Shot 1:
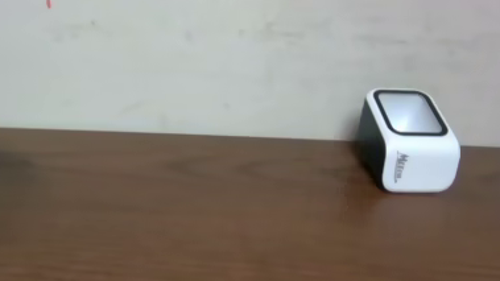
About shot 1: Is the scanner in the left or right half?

right

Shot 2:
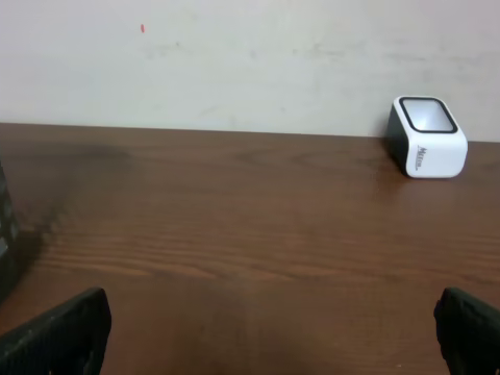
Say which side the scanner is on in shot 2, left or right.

right

